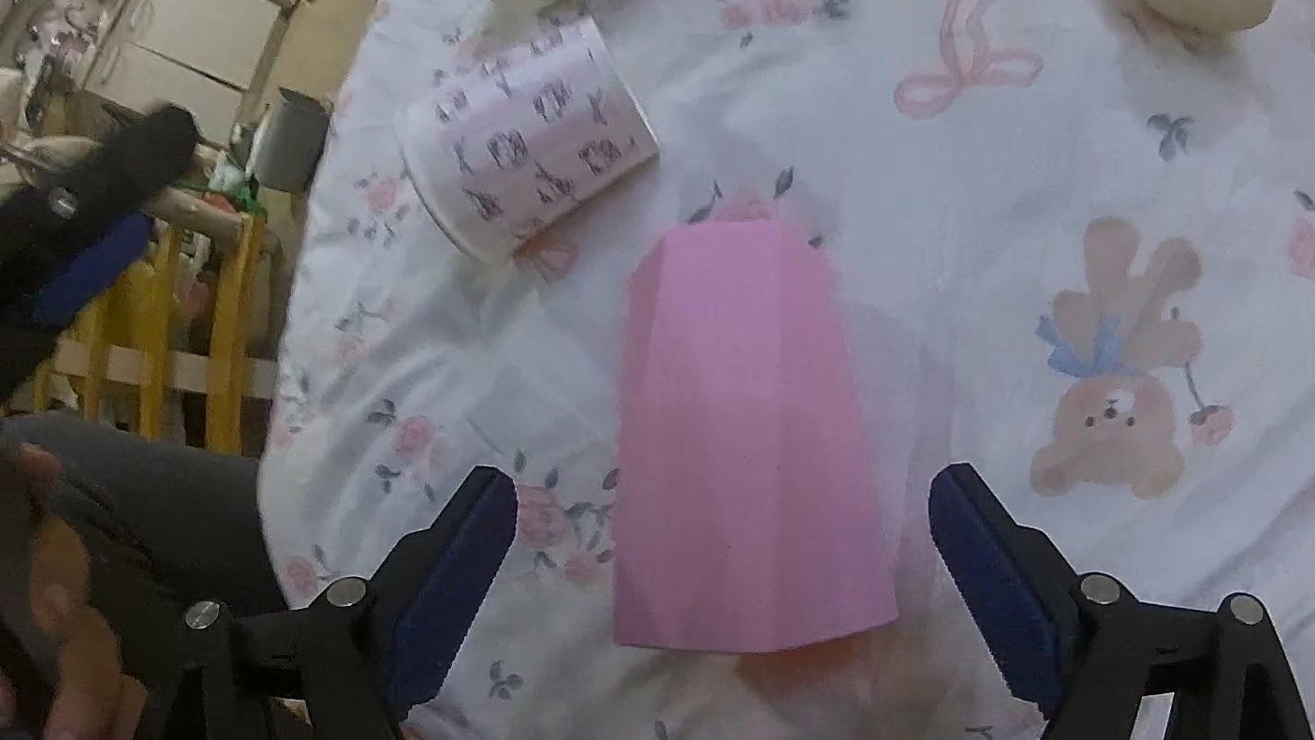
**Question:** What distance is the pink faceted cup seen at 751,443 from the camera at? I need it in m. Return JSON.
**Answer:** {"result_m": 0.114}

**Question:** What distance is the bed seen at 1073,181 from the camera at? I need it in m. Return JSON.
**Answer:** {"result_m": 0.145}

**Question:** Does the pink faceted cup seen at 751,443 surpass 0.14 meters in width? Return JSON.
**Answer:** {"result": false}

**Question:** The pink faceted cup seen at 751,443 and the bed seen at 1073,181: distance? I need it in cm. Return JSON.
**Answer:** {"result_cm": 12.2}

